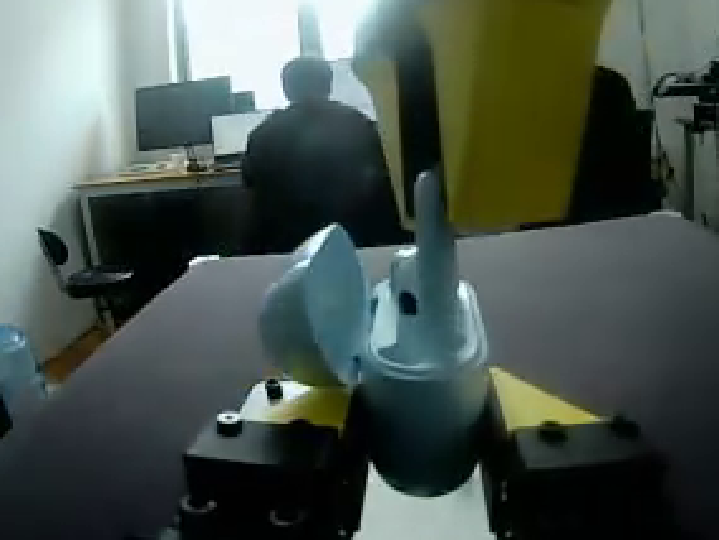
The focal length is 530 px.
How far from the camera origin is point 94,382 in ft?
1.342

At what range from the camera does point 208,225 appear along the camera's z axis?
8.678 ft

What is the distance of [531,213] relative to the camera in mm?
80

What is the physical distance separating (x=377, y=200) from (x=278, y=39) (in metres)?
1.470

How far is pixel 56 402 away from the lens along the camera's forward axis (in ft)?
1.232

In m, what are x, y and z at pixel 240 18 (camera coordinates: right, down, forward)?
(-0.707, -1.386, 2.718)

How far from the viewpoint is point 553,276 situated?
0.519 meters

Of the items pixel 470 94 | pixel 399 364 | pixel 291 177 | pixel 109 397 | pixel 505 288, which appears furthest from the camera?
pixel 291 177

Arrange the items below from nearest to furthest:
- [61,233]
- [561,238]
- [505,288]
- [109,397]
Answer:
[109,397], [505,288], [561,238], [61,233]

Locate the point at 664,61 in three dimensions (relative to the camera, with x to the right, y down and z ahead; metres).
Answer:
(1.715, -1.126, 2.460)

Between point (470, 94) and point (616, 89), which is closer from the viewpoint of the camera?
point (470, 94)

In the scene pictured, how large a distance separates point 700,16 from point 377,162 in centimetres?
200.3

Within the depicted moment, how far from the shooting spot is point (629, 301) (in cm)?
42.8

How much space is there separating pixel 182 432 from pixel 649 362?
0.322 m

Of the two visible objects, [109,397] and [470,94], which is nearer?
[470,94]

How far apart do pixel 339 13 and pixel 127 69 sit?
4.332 feet

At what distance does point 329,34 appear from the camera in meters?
2.690

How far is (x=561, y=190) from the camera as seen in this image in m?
0.078

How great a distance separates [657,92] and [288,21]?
195.9 centimetres

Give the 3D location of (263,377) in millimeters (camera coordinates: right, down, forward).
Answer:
(-74, 84, 403)

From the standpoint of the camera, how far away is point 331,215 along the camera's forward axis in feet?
5.928

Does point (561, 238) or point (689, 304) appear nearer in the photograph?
point (689, 304)

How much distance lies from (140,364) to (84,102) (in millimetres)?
2524
